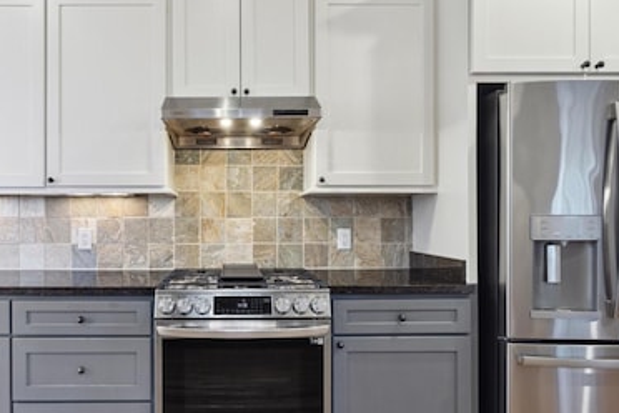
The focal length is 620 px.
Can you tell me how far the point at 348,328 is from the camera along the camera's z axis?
106 inches

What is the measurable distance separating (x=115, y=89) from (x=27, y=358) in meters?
1.33

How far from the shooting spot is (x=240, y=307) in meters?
2.51

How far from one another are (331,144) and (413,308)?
885 mm

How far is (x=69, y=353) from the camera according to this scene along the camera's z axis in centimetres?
251

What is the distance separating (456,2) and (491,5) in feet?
0.57

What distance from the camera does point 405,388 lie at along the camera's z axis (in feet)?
8.91

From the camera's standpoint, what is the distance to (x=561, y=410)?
8.62 ft

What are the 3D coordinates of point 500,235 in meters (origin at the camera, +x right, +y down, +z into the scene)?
(0.77, 0.12, 2.68)

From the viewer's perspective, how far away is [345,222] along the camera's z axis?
11.2 ft

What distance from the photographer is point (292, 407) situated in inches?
101

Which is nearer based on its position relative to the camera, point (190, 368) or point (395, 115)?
point (190, 368)

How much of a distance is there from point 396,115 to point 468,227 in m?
0.67

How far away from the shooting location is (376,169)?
3.08 meters

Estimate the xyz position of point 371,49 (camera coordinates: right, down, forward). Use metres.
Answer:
(0.29, -0.75, 3.09)

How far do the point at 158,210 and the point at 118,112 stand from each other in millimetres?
609

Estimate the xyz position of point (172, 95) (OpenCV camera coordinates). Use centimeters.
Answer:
(-66, -53, 292)

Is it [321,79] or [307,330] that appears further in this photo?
[321,79]

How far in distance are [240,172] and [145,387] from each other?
1295 millimetres

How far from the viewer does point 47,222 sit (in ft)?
10.5
